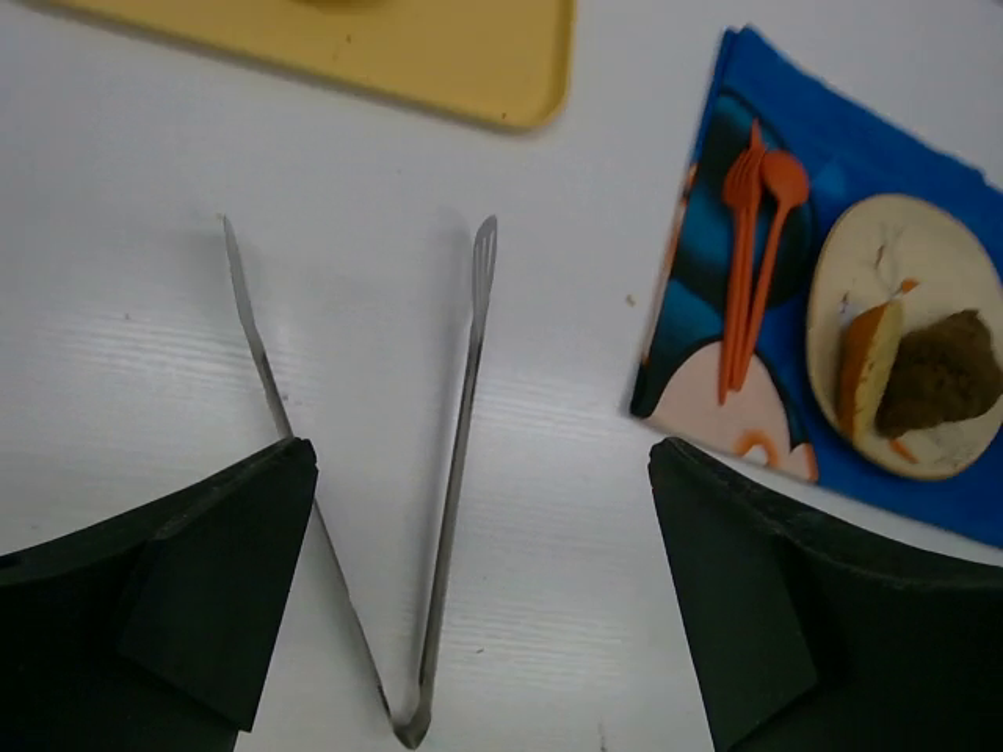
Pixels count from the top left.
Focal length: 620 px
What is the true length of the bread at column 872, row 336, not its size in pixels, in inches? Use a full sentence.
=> The maximum extent of the bread at column 872, row 336 is roughly 3.4in.
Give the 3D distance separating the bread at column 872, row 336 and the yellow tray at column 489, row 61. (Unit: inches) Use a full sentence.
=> The yellow tray at column 489, row 61 lies at a distance from the bread at column 872, row 336 of about 11.5in.
